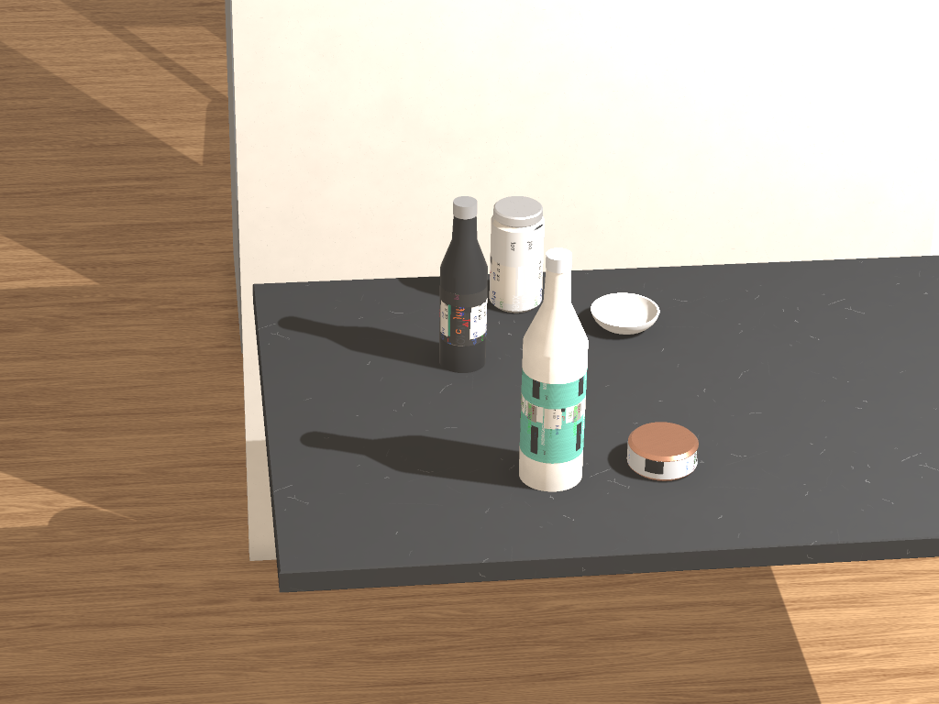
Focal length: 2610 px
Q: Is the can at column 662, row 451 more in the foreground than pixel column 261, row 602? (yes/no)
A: yes
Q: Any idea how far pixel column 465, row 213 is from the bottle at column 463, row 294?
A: around 0.11 meters
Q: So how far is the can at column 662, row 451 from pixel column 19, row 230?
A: around 2.15 meters
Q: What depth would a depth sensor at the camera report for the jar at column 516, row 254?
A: around 3.41 meters
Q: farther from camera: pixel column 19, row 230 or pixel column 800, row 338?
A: pixel column 19, row 230
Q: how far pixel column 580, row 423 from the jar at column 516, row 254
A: around 0.41 meters
